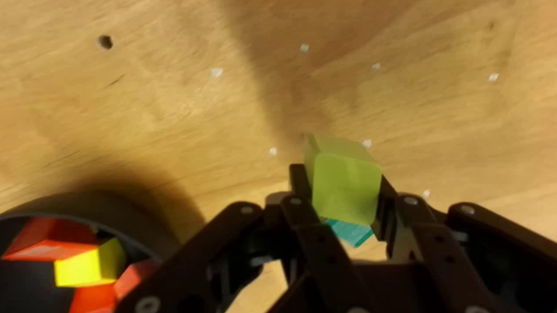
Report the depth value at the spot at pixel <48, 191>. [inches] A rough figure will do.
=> 11 inches.
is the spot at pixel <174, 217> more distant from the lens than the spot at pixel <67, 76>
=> Yes.
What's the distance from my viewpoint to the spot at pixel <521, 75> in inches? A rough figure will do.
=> 9 inches.
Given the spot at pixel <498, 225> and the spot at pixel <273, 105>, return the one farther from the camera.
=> The spot at pixel <273, 105>.
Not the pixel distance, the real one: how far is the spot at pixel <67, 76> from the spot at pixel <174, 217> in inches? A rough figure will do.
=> 5 inches.
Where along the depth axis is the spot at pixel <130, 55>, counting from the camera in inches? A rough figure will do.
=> 9 inches.
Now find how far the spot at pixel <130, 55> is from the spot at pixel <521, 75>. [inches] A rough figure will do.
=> 11 inches.
